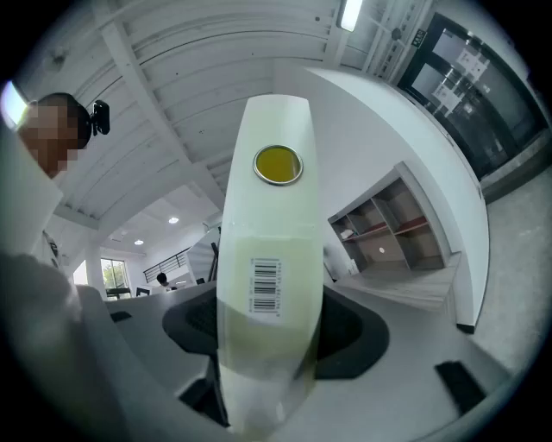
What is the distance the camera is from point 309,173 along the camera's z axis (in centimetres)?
8.5

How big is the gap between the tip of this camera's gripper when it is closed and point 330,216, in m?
1.50

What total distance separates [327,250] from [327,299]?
2079 millimetres

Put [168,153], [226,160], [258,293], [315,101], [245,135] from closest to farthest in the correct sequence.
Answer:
[258,293] < [245,135] < [315,101] < [168,153] < [226,160]

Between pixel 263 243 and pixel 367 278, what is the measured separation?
3.826 feet

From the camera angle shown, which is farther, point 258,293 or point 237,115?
point 237,115

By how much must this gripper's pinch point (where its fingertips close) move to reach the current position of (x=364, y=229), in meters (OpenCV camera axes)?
(0.751, 0.041, 0.853)

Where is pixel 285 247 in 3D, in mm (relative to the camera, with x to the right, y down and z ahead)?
(5, 16, 72)

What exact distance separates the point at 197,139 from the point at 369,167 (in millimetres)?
1855

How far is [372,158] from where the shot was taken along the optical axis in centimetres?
68.3

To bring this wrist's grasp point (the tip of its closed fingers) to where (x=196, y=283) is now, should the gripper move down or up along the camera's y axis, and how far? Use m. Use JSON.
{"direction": "down", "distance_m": 1.572}

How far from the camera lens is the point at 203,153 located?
153.0 cm

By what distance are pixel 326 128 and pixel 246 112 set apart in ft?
3.64

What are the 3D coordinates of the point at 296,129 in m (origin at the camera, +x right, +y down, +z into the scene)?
(0.017, -0.073, 0.094)

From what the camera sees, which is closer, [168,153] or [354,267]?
[354,267]

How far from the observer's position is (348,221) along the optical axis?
1200 mm

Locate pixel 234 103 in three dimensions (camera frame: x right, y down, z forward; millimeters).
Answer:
(-474, -1326, 1174)

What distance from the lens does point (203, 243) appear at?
14.797ft

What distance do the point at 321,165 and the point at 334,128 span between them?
1.329 ft

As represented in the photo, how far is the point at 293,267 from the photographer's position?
0.227 feet

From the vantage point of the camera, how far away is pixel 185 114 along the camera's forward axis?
995mm

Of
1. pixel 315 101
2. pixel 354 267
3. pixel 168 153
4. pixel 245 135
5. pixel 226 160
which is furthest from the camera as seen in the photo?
pixel 226 160

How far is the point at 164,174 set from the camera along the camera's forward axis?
1.42 meters

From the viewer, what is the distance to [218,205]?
254.2 centimetres

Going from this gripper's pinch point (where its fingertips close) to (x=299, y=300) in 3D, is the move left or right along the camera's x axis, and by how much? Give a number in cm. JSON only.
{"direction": "right", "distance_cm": 2.1}

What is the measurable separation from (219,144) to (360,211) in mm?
1865
